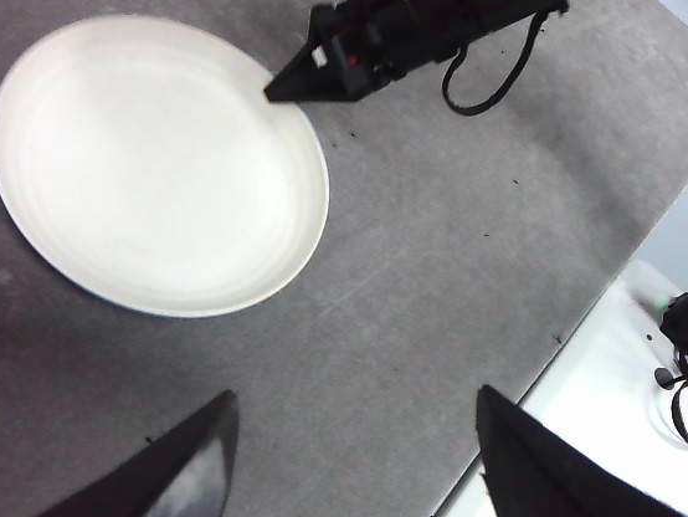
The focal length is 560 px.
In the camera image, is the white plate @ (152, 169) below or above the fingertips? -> Above
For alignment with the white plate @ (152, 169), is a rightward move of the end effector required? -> No
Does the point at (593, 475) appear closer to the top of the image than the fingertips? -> No
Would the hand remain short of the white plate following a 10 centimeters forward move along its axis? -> Yes
